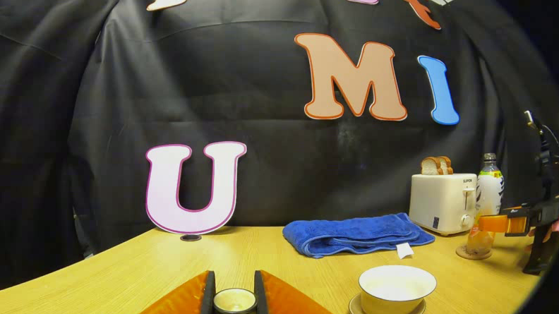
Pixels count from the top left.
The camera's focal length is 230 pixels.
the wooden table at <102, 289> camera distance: 20.4cm
